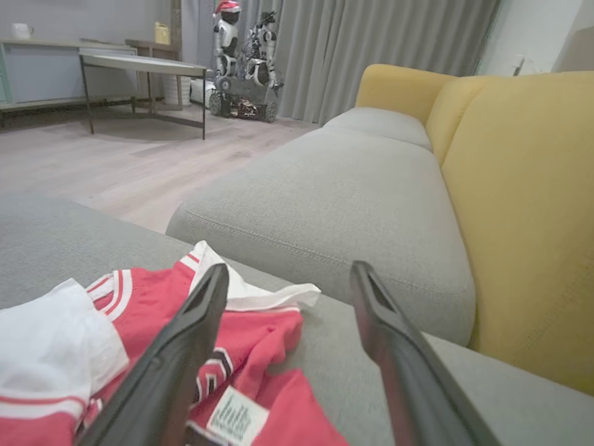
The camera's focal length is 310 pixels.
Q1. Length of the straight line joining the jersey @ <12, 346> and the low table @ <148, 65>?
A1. approx 2.03 m

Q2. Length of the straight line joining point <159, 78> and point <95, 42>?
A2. approx 0.60 m

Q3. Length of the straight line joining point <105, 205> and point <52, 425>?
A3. approx 1.21 m

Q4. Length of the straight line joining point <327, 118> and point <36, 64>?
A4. approx 2.62 m

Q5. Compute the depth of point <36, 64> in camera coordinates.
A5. 1.81 m.

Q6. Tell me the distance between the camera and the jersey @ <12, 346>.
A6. About 0.19 m.

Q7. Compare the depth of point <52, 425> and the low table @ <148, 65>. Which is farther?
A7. The low table @ <148, 65> sits farther back.

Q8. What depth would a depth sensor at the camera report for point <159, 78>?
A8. Close to 2.86 m.

